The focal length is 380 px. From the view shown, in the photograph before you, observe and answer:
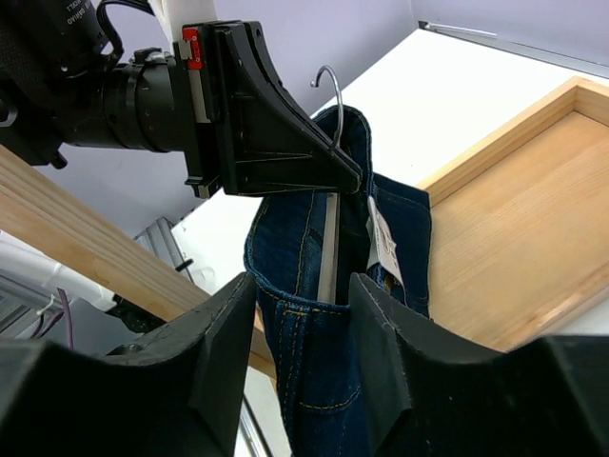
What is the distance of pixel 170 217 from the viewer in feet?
2.810

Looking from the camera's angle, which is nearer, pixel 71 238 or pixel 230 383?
pixel 230 383

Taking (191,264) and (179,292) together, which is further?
(191,264)

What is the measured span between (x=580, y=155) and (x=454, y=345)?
55.6 cm

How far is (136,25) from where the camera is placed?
0.624 metres

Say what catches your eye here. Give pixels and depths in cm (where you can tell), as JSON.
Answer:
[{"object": "hanger", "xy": [327, 243]}, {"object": "white tag", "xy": [384, 243]}, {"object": "red sticker", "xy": [194, 46], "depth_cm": 19.6}]

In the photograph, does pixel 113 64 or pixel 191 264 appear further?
pixel 191 264

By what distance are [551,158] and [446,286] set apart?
237mm

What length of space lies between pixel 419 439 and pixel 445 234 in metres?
0.482

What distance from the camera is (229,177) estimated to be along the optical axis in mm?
239

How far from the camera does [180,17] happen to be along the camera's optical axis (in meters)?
0.193

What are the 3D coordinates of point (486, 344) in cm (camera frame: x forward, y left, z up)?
(41.8, -20.7, -13.1)

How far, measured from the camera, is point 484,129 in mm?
597

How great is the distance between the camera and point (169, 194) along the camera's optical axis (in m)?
0.826

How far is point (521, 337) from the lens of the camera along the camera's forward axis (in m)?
0.368

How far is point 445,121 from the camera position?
0.642 metres

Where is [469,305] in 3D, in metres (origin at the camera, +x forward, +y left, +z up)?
(0.450, -0.202, -0.094)

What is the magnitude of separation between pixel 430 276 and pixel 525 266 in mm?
111
